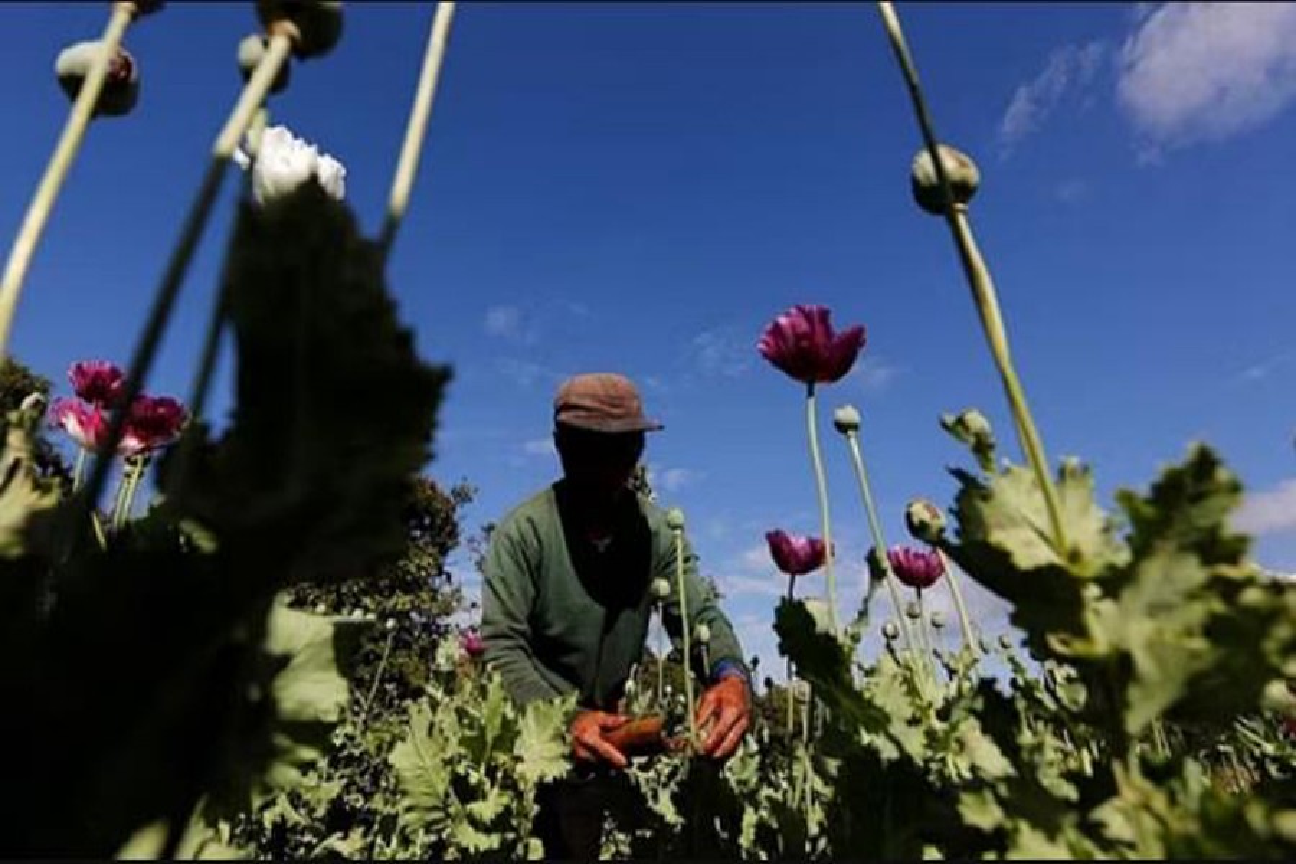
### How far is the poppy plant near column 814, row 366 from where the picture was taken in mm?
1346

